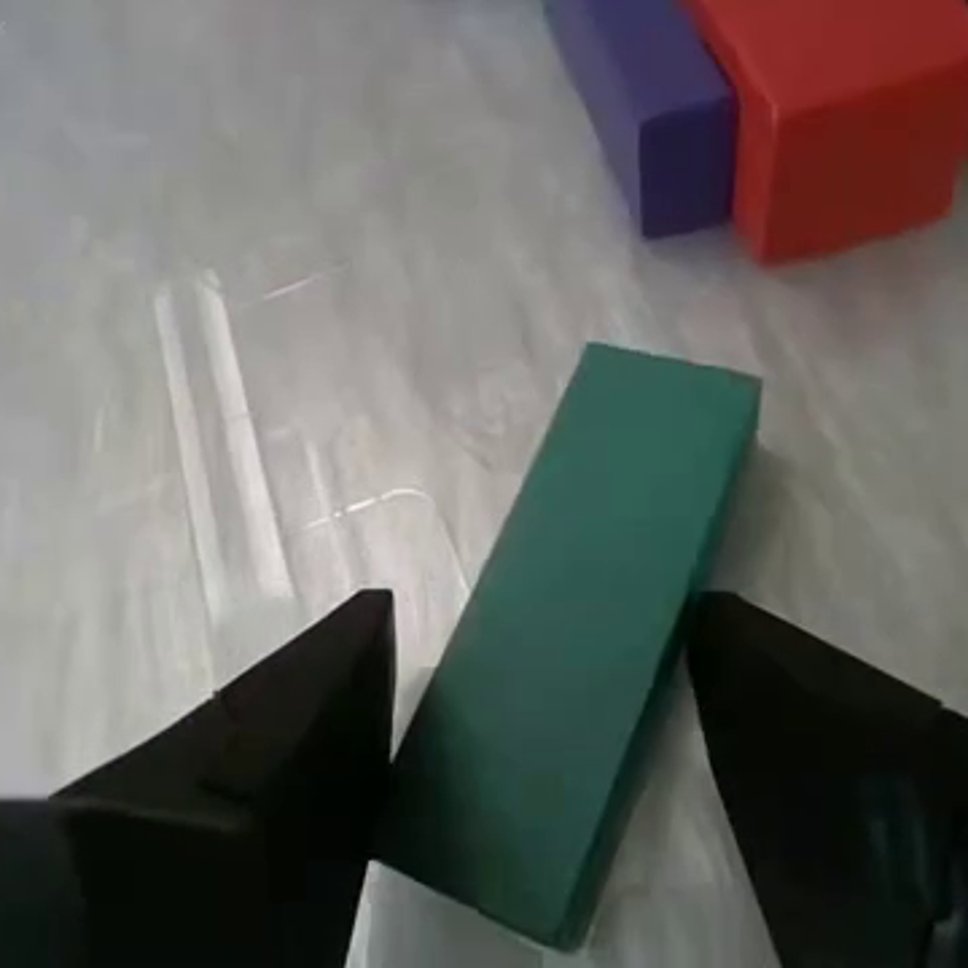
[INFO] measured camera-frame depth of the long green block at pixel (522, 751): 0.094 meters.
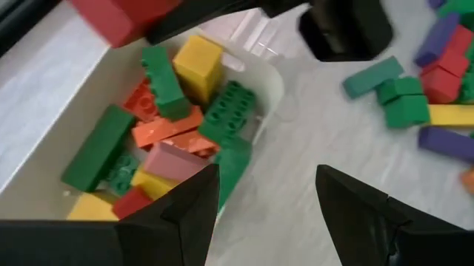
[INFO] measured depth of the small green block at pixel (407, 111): 0.259 meters.
